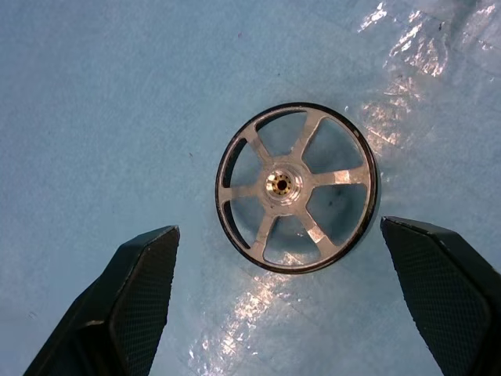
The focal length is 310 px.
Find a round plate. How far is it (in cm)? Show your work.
Position in the image: (286, 183)
Endpoints: (296, 103), (296, 272)
Size in the image = 272 - 103 = 169 px
Real size ≈ 8.9 cm
Distance = focal length · real size / size in the image = 310 · 8.9 / 169 = 16.3 cm
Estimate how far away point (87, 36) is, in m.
0.20
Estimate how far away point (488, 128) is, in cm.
14.4
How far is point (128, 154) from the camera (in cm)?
19.1
